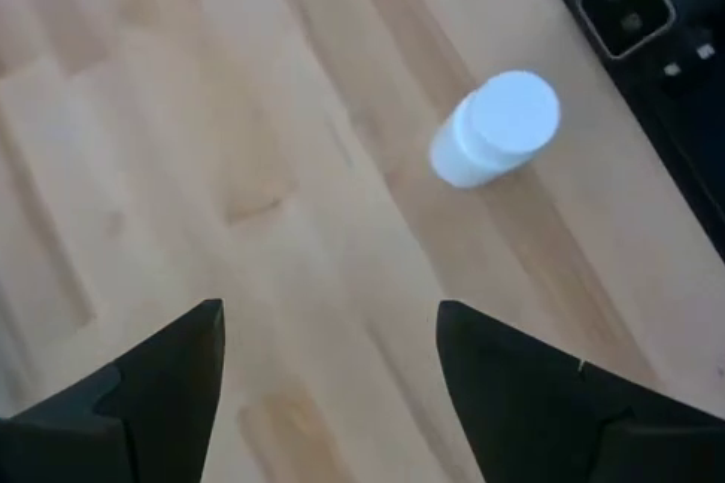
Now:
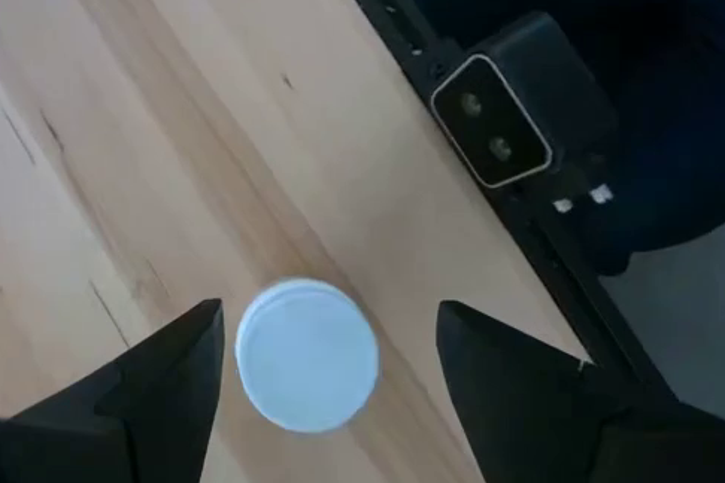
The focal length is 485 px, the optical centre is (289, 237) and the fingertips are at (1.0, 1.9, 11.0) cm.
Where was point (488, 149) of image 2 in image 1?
[621, 27]
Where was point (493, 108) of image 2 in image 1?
out of view
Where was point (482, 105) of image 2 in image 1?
out of view
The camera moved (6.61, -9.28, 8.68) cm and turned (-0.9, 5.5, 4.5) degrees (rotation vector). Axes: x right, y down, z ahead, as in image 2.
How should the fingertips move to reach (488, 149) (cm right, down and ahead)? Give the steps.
In image 1: (621, 27)
Lens distortion: small
Corrected for the turn = (621, 27) rotated by (0.9, -5.5, -4.5) degrees = (542, 8)
Disparity in y = 8 − 149 = -141 px
Pixels from centre = 8 − 237 = -229 px
Depth = (focal length × move down − pixels from centre × move ahead) / disparity = (485 × (-9.28) − (-229) × 8.68) / (-141) = (-4500.8 − (-1987.72)) / (-141) = -2513.08 / (-141) = 17.8 cm
Right of the camera = (x − centre x) × depth / focal length = (488 − 289) × 17.8 / 485 = 7.3 cm
Down from the camera = (y − centre y) × depth / focal length = (149 − 237) × 17.8 / 485 = -3.2 cm
Offset = (right, down, depth) − fingertips = (7.3, -3.2, 17.8) − (1.0, 1.9, 11.0) = (6.3, -5.1, 6.8) cm
Between the fingers? no
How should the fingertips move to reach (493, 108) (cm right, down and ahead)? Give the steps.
In image 1: out of view, so can't triangulate
Depth ≈ 15.8 cm
Right of the camera = (x − centre x) × depth / focal length = (493 − 289) × 15.8 / 485 = 6.6 cm
Down from the camera = (y − centre y) × depth / focal length = (108 − 237) × 15.8 / 485 = -4.2 cm
Offset = (right, down, depth) − fingertips = (6.6, -4.2, 15.8) − (1.0, 1.9, 11.0) = (5.6, -6.1, 4.8) cm
Between the fingers? no
